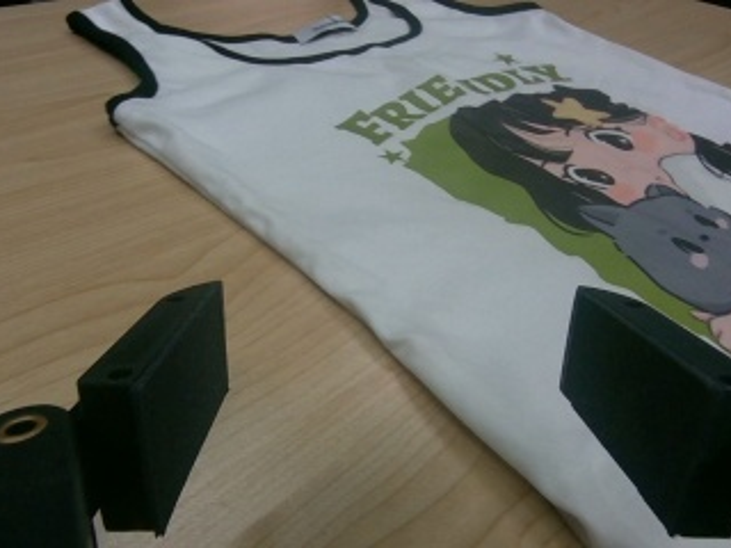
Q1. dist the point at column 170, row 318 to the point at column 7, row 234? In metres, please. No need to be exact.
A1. around 0.14 metres

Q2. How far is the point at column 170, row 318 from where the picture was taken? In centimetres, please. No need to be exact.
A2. around 8 centimetres

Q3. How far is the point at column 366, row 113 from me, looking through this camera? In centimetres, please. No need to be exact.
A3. around 26 centimetres

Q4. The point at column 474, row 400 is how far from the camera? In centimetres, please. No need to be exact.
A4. around 14 centimetres

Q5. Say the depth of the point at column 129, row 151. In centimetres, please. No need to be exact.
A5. around 23 centimetres

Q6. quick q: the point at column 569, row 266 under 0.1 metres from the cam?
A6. nope

